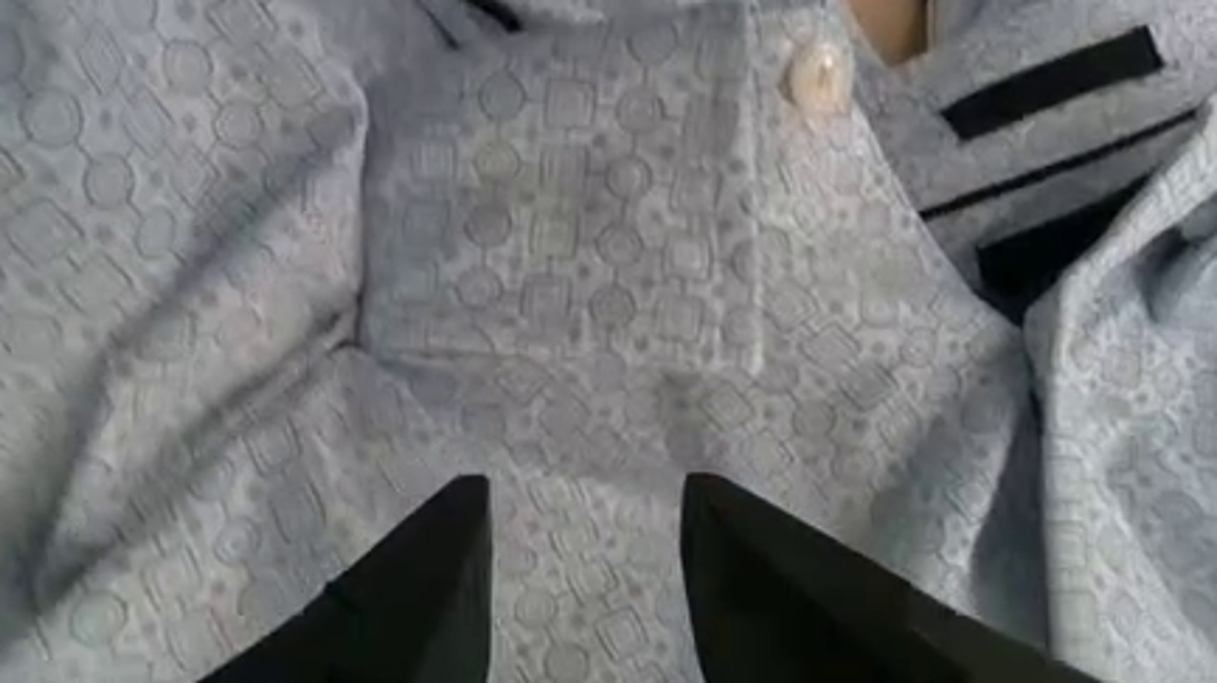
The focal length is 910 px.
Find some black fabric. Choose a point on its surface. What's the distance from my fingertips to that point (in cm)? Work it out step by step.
Where the fingertips would meet: at (596, 523), depth ≈ 11.0 cm
Black fabric: at (1120, 60), depth ≈ 20.0 cm
Forward = object depth - fingertip depth = 20.0 - 11.0 = 9.0 cm
Right of the fingertips ≈ 12.5 cm
Down from the fingertips ≈ -8.7 cm
Distance = sqrt(forward^2 + right^2 + down^2) = sqrt(9.0^2 + 12.5^2 + (-8.7)^2) = 17.7 cm
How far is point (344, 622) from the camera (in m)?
0.068
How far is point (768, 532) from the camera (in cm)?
8.7
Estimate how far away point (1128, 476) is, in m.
0.199
